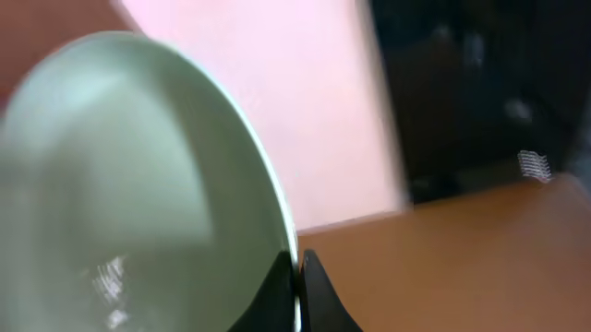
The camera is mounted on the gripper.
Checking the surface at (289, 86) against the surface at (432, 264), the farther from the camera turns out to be the surface at (432, 264).
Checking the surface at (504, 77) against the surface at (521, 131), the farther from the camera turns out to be the surface at (521, 131).
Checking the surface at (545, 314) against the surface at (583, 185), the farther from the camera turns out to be the surface at (583, 185).
